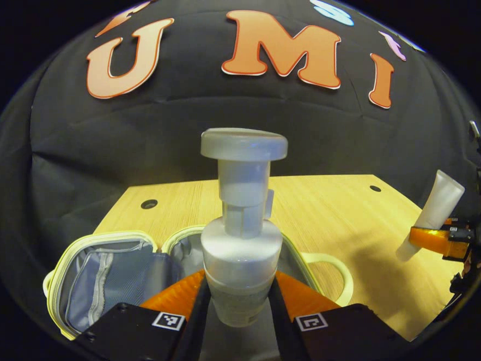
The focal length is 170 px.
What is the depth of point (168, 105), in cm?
40.3
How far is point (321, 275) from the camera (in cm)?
27.6
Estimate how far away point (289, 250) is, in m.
0.28
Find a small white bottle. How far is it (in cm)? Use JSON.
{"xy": [242, 238], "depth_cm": 9.3}
